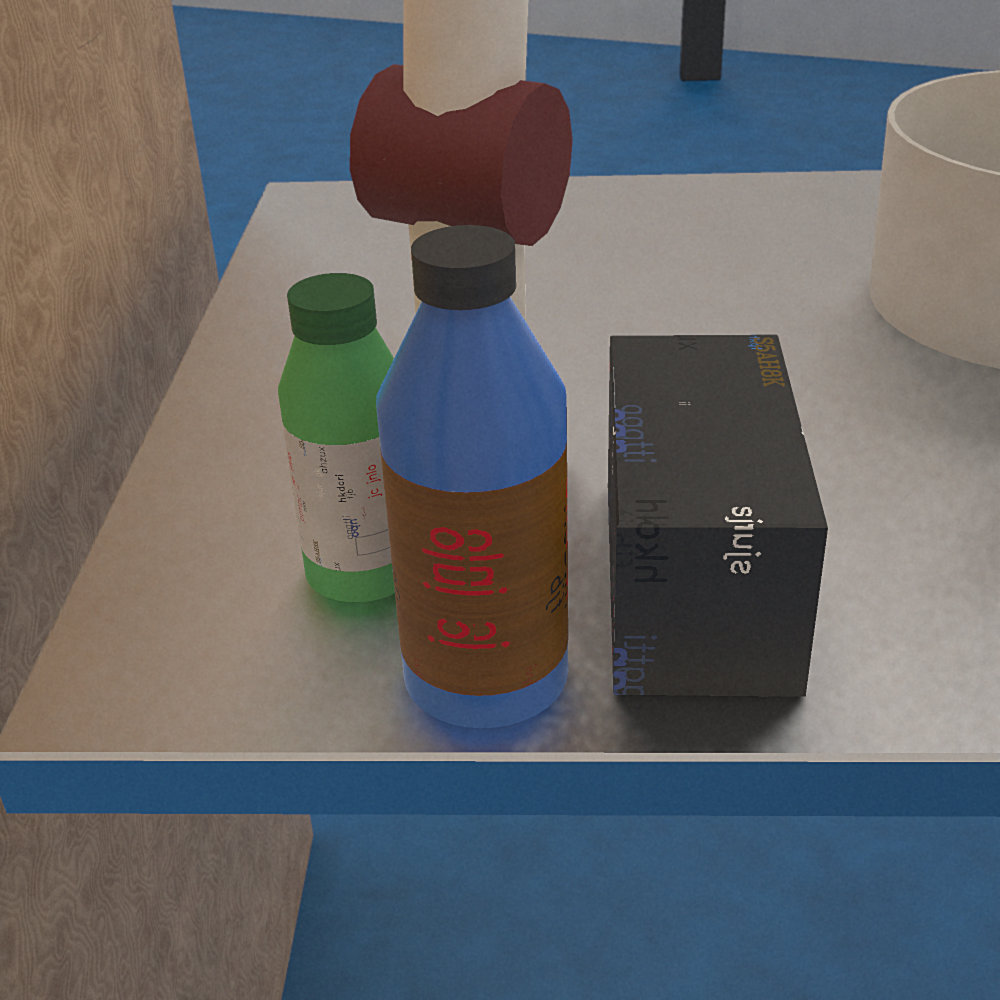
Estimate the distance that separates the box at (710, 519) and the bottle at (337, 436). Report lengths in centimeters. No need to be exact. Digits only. 13
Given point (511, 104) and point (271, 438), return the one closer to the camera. point (511, 104)
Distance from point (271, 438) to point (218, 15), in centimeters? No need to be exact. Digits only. 350
